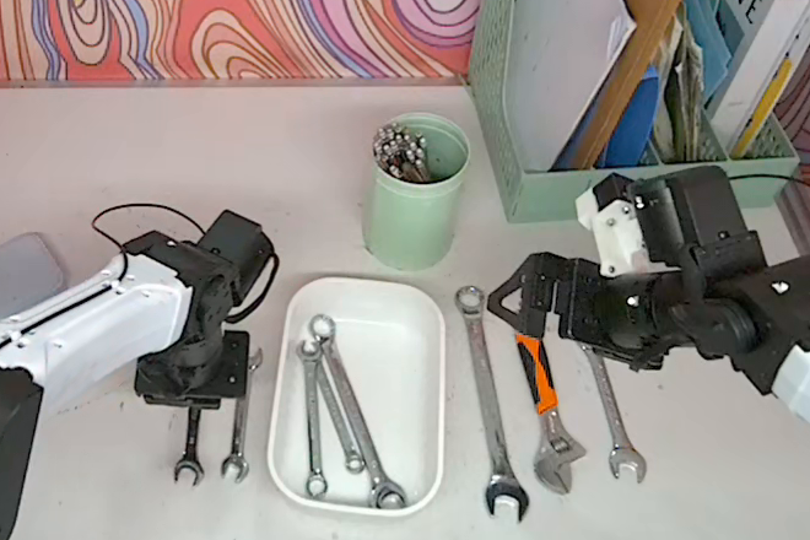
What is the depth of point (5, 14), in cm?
117.5
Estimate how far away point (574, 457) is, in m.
0.900
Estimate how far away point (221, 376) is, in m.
0.818
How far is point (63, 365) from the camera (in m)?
0.534
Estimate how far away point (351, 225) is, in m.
1.071
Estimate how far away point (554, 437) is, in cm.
90.5
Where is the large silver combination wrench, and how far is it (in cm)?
(503, 487), 87.5 cm
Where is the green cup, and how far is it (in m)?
(411, 221), 0.984 m
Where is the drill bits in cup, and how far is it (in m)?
(405, 155), 0.921 m
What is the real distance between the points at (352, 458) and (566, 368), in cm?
25.6
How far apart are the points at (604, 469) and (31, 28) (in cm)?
87.0
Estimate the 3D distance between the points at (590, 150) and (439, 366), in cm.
30.3
